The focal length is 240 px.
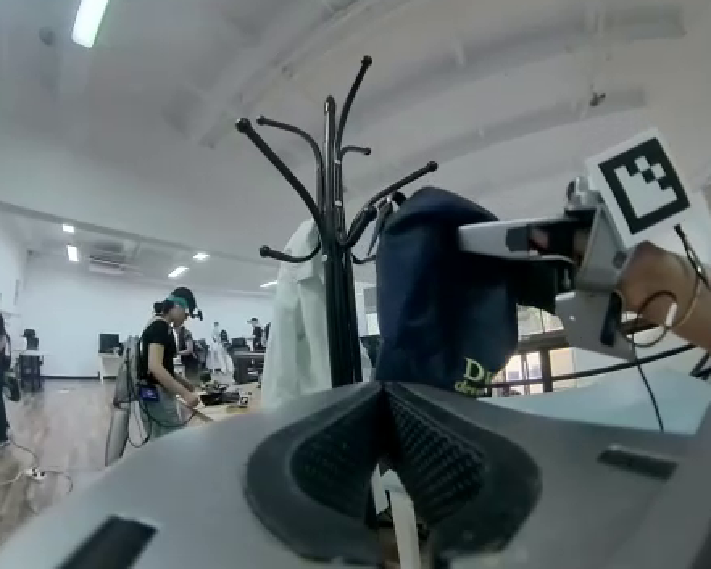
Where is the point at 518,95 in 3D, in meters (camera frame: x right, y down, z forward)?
(1.964, -2.285, 2.060)

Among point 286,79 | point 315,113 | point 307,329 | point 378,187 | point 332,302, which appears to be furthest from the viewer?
point 378,187

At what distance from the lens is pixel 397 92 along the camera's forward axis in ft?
7.174

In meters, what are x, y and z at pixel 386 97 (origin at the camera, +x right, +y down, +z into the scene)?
(0.311, -2.100, 2.255)

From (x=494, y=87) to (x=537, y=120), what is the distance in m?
0.990

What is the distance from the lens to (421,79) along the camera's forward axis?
2014 mm

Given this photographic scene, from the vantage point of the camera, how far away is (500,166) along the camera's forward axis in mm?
3468

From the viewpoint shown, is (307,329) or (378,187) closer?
(307,329)

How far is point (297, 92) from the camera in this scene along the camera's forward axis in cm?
204.7

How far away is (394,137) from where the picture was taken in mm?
2919

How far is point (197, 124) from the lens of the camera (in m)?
2.153

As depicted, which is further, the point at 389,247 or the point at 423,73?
the point at 423,73

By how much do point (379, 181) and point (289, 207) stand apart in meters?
1.594

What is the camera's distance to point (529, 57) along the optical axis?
1.511 metres

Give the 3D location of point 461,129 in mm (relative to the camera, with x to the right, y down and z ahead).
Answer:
(1451, -2133, 2762)

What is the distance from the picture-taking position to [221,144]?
253.4 centimetres

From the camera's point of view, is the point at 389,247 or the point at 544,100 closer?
the point at 389,247

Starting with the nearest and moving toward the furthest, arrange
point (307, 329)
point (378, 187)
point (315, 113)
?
point (307, 329) < point (315, 113) < point (378, 187)

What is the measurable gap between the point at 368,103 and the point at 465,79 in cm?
114.2

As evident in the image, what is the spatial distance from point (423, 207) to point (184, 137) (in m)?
3.430

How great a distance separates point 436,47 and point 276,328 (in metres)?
2.726

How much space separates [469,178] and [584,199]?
4.551m

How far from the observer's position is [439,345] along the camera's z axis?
7.97 inches
